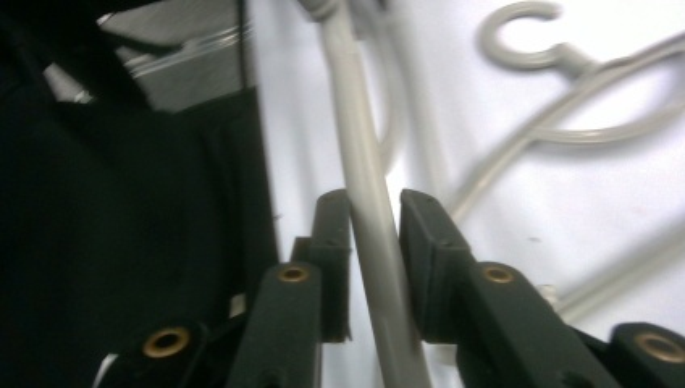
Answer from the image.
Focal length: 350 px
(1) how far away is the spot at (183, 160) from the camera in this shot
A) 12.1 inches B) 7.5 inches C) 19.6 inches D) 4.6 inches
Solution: A
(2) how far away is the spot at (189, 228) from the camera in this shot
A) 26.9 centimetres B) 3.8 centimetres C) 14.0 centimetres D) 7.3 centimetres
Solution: A
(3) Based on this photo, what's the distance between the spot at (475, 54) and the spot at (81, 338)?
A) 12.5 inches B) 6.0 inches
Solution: A
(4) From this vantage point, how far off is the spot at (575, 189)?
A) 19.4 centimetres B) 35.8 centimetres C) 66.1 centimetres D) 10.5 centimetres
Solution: A
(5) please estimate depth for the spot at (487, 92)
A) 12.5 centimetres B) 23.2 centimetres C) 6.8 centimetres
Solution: B
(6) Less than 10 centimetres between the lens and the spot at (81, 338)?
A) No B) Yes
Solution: A
